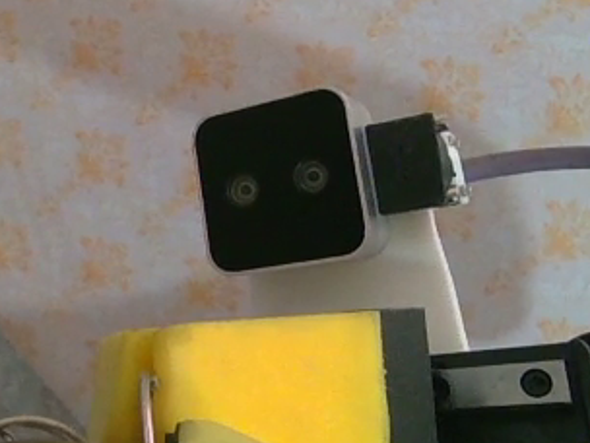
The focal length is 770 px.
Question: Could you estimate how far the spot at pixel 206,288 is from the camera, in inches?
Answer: 25.7 inches

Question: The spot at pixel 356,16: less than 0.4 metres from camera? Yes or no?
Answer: No

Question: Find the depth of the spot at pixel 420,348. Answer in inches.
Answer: 5.0 inches

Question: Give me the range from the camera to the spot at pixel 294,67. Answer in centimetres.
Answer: 60.5 centimetres

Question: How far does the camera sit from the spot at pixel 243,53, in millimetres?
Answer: 606 millimetres

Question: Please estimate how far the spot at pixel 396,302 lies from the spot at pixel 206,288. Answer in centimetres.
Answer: 47.2 centimetres

